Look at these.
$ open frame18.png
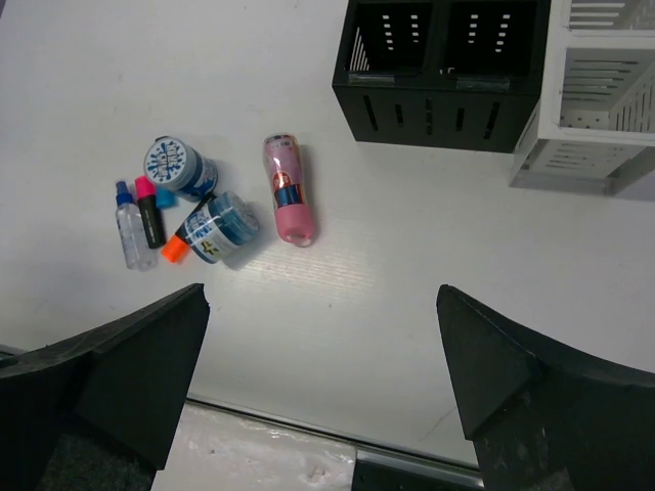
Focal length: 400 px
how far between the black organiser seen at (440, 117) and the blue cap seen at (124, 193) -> 433 millimetres
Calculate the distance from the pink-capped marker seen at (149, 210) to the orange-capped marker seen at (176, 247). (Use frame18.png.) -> 71 millimetres
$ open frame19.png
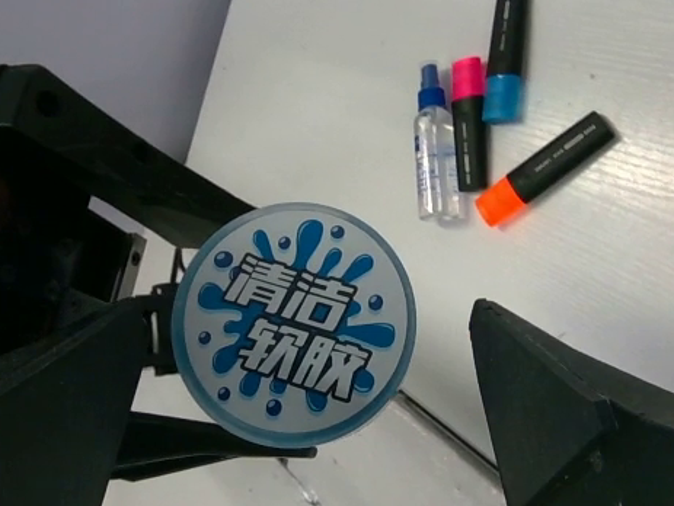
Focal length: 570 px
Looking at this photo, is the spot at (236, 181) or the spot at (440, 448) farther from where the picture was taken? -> the spot at (236, 181)
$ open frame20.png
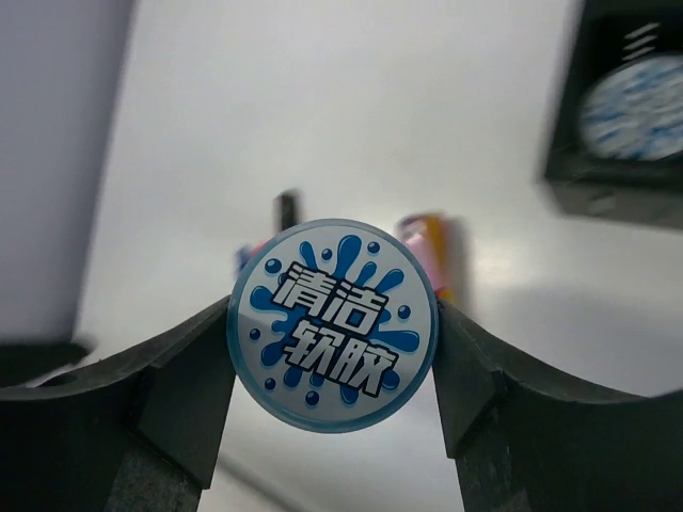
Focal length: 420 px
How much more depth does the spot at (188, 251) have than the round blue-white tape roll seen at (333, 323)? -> 435 millimetres
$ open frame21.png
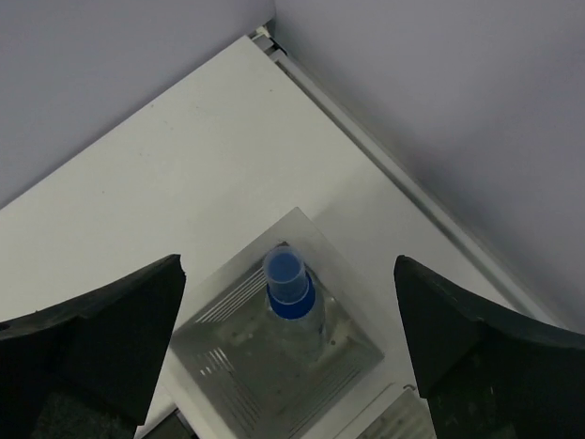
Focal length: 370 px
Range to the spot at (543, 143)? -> 224 millimetres
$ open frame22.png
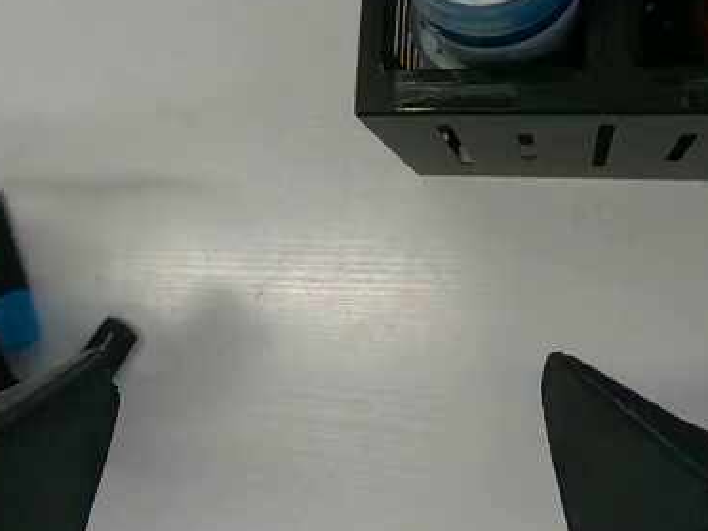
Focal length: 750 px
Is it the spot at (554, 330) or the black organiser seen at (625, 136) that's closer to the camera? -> the black organiser seen at (625, 136)
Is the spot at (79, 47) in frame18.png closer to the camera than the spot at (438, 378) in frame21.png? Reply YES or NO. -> NO
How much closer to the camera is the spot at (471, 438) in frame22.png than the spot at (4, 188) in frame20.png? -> 246 millimetres
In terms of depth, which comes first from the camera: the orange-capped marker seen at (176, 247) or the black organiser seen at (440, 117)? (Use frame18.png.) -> the black organiser
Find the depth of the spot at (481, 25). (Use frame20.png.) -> 384 millimetres
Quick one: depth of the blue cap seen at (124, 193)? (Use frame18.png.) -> 557 millimetres
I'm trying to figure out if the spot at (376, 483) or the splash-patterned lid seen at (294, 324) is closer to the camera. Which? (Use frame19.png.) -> the splash-patterned lid seen at (294, 324)
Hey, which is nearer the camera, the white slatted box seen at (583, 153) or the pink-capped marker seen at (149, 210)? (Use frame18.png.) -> the white slatted box
